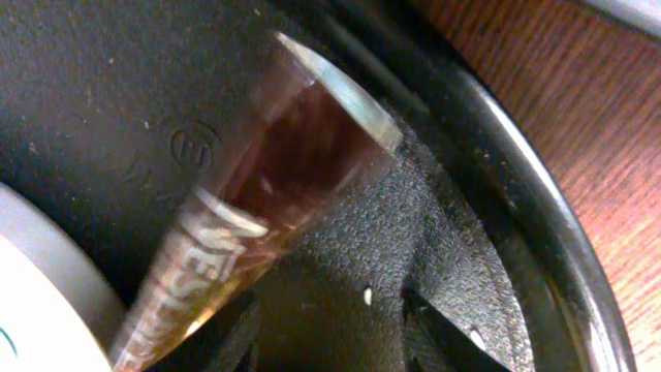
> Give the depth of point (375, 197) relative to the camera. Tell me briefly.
Seen from the camera, point (375, 197) lies at a depth of 88 mm.
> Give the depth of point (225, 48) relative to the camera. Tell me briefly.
Seen from the camera, point (225, 48) lies at a depth of 83 mm.
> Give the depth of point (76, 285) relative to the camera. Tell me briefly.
Seen from the camera, point (76, 285) lies at a depth of 109 mm.
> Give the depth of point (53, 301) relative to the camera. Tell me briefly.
Seen from the camera, point (53, 301) lies at a depth of 108 mm.
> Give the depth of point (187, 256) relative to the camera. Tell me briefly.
Seen from the camera, point (187, 256) lies at a depth of 94 mm.
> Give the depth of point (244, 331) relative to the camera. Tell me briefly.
Seen from the camera, point (244, 331) lies at a depth of 82 mm.
